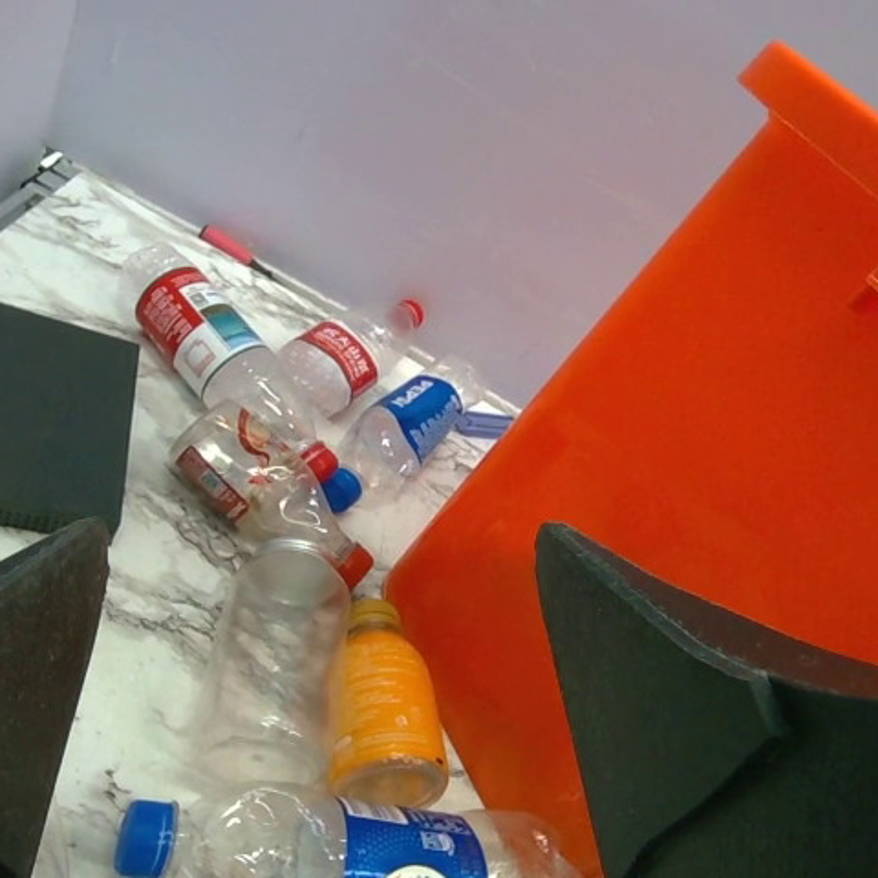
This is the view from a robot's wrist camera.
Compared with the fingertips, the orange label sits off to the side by 2.4 cm to the right.
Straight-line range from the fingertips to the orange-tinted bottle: 25.4 cm.
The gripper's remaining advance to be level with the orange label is 5.4 cm.
